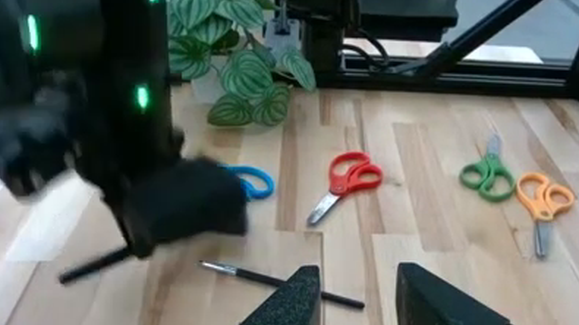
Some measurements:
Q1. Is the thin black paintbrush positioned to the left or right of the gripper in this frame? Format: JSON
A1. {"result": "left"}

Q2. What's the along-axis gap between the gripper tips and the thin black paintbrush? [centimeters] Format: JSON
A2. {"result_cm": 24.6}

